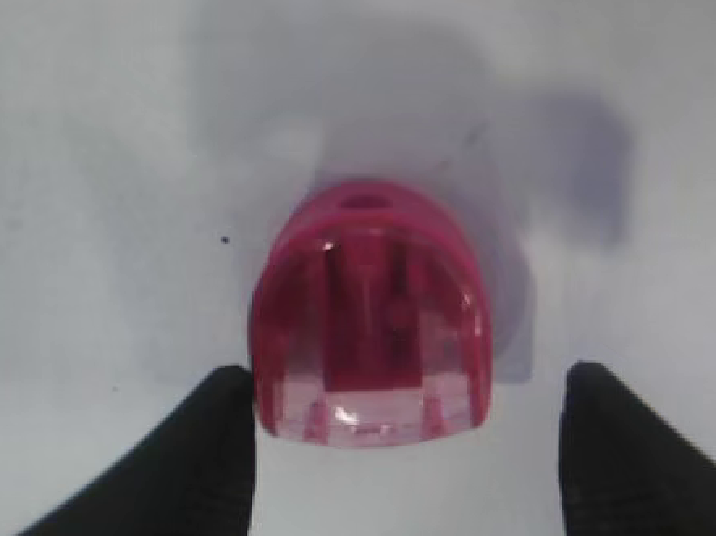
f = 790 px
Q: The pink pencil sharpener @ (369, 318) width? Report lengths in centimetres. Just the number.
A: 3.4
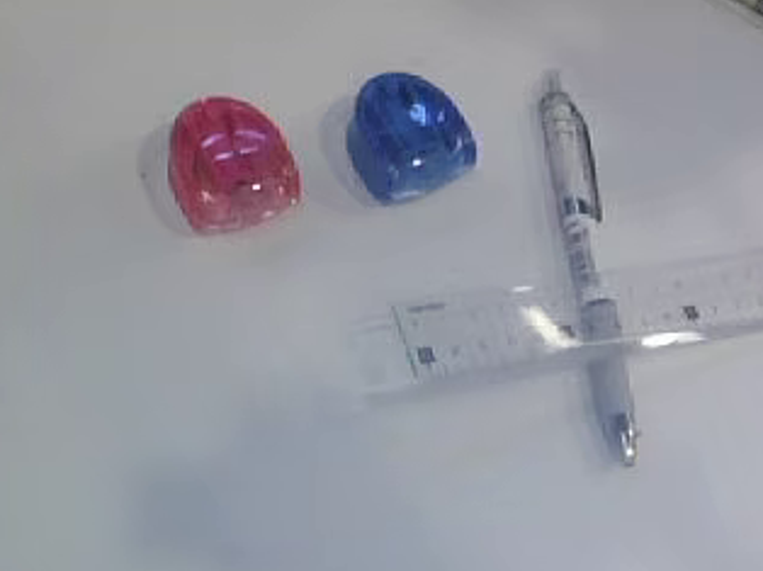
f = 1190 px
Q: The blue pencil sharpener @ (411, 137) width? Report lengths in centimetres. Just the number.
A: 3.8
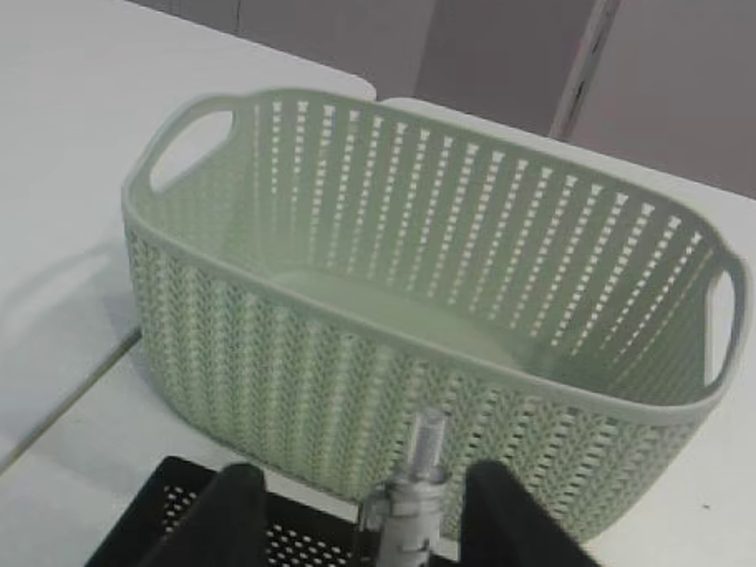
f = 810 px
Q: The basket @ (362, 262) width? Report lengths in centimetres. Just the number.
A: 18.6
